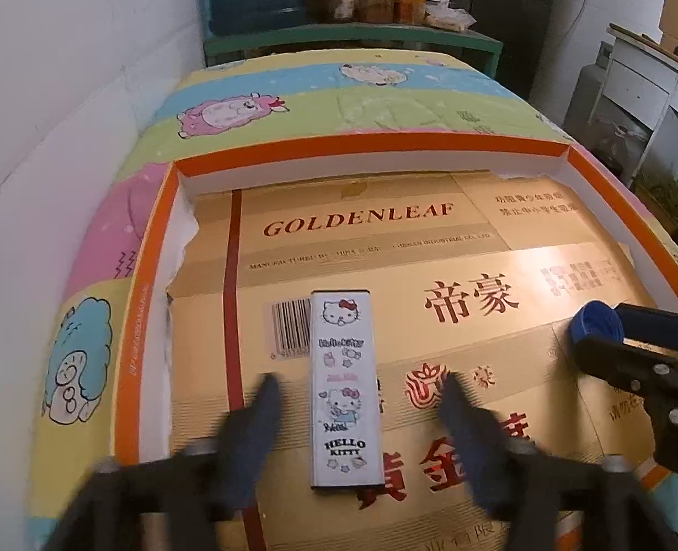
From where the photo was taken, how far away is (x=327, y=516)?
0.317 feet

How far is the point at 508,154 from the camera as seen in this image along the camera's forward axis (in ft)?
0.727

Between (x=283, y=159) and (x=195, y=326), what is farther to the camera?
(x=283, y=159)

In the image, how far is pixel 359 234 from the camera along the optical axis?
7.18 inches

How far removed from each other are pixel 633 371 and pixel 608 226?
0.493ft

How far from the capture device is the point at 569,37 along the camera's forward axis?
1331mm

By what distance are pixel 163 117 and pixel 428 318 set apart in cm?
37.5

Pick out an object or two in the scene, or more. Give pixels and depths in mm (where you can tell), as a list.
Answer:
- cap (596,326): 132 mm
- white wall (62,98)
- green shelf (355,32): 693 mm
- shallow orange-rimmed tray (367,148): 207 mm
- long white Hello Kitty box (347,389): 115 mm

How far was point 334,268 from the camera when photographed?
0.165 metres

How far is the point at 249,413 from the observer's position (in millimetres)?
94

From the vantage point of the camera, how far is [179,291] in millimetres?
155

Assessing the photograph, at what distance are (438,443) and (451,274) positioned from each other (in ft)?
0.271

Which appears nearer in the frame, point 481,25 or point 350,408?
point 350,408

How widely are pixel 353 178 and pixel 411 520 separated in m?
0.195

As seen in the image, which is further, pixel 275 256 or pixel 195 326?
pixel 275 256

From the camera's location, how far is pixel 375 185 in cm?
21.3

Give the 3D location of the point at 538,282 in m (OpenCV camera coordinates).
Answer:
(0.106, 0.003, 0.159)

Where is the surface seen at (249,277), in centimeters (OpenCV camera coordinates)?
(-4.3, 0.1, 16.1)
